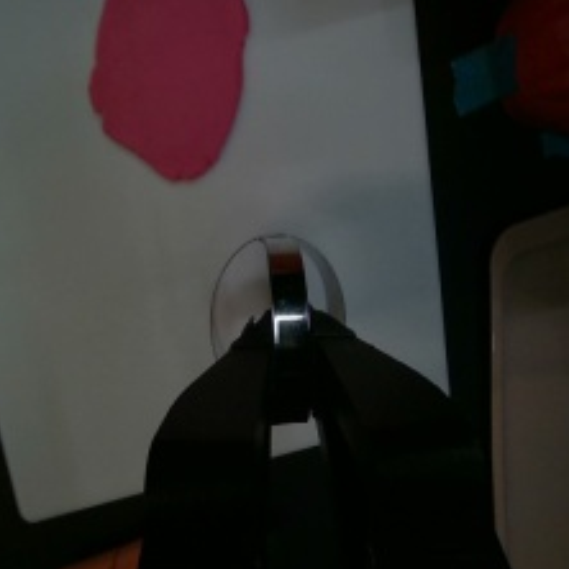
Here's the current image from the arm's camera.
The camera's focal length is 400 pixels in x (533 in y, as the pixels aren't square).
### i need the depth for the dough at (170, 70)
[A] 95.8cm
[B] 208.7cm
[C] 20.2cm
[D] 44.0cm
C

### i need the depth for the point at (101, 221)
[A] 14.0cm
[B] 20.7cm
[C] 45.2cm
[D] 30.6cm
B

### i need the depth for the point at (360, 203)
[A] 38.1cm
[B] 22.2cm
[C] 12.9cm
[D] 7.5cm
B

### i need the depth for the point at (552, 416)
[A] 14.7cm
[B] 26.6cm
B

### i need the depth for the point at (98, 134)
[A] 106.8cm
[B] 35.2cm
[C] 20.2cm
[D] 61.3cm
C

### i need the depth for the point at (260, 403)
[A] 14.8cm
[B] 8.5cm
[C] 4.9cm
B

